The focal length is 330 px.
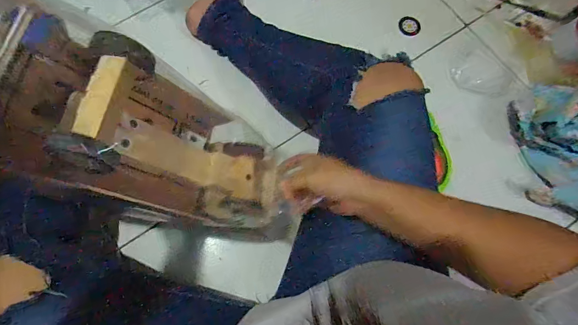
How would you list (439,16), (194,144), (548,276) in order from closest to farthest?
(548,276)
(194,144)
(439,16)

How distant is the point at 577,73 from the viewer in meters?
0.651

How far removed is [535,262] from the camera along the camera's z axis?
0.963 ft

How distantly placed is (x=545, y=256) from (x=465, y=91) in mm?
430

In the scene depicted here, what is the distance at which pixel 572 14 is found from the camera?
68.8 centimetres

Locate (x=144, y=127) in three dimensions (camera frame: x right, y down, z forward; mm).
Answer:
(-161, -38, 351)

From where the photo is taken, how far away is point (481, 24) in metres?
0.711

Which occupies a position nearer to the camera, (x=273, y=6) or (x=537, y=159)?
(x=537, y=159)

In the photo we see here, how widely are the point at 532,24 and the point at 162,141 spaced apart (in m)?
0.774

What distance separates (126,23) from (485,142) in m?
0.739

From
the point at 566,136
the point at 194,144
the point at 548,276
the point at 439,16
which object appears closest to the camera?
the point at 548,276

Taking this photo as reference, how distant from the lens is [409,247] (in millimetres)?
344

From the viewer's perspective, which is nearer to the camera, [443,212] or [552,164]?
[443,212]

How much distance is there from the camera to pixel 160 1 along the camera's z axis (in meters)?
0.678

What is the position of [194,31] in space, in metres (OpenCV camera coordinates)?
(-0.190, -0.260, 0.637)

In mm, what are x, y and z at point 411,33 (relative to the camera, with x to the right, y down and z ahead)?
(247, -266, 696)

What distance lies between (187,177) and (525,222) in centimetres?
34.2

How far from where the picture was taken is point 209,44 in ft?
2.118

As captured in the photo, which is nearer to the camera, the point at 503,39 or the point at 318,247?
the point at 318,247

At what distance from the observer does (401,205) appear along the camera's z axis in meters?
0.344

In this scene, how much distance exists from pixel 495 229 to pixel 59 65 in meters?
0.437

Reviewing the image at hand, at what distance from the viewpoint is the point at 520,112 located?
0.616 meters

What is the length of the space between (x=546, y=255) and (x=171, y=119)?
384 mm
